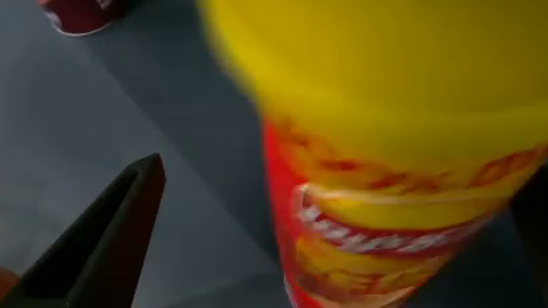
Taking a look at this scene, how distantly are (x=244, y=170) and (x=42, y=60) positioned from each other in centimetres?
20.6

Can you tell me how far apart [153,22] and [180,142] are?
12.9 cm

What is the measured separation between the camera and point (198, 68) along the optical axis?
342mm

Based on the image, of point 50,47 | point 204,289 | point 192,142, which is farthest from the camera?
point 50,47

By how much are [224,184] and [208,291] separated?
7.0cm

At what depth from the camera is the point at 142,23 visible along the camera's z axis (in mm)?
379

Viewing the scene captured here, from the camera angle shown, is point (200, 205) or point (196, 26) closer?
point (200, 205)

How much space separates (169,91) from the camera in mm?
333

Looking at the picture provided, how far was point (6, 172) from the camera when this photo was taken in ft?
1.024

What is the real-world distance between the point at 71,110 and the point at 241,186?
0.494ft

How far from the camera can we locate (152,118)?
1.057ft

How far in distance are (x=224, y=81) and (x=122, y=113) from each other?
0.255 feet

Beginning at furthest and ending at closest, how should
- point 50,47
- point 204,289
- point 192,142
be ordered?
point 50,47
point 192,142
point 204,289

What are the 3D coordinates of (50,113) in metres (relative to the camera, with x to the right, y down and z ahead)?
(-0.166, -0.030, 0.338)

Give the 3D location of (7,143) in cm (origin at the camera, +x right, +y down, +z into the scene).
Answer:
(-19.2, -0.7, 32.7)

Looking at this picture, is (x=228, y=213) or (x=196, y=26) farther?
(x=196, y=26)

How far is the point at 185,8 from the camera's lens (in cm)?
38.2

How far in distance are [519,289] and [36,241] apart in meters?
0.287

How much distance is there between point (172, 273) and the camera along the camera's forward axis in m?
0.256

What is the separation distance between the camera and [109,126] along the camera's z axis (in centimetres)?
32.3

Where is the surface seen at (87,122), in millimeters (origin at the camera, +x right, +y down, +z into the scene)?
(-135, -22, 328)

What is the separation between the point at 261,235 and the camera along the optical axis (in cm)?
26.2

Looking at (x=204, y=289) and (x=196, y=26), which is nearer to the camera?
(x=204, y=289)
